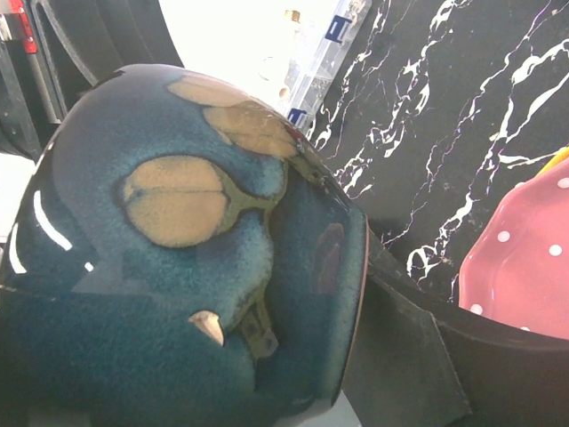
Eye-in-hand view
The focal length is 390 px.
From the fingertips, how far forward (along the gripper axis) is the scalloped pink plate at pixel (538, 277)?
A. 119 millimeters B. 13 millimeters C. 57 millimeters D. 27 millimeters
D
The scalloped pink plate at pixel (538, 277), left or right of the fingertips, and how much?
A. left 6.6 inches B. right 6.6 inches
B
